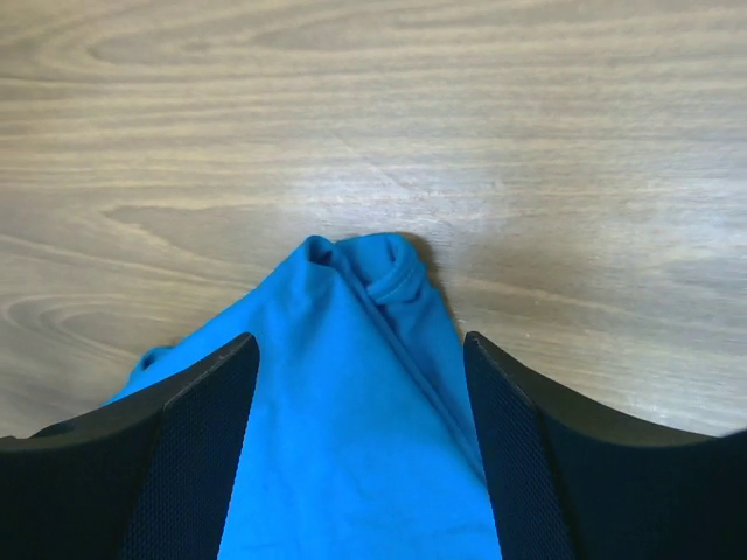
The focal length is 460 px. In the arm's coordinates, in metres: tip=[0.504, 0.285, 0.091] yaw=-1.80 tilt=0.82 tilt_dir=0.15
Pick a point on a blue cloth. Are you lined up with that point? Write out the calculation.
Blue cloth: at (362, 467)
Where the gripper would land if it went straight down: (410, 311)
Offset right in the picture ≈ -0.022 m
Offset up in the picture ≈ -0.074 m
Picture right, in the arm's axes = (cos(yaw), sin(yaw)) = (cos(-1.80), sin(-1.80)) = (-0.227, -0.974)
Picture up, in the arm's axes = (-sin(yaw), cos(yaw)) = (0.974, -0.227)
Move = offset right × picture right + offset up × picture up = -0.022 × (-0.227, -0.974) + (-0.074) × (0.974, -0.227) = (-0.067, 0.038) m
New position = tip + move = (0.504, 0.285) + (-0.067, 0.038) = (0.437, 0.323) m
Distance to move = √((-0.067)² + 0.038²) = 0.077 m
Lined up (within 0.02 m)? 0.077 ≥ 0.02, so no
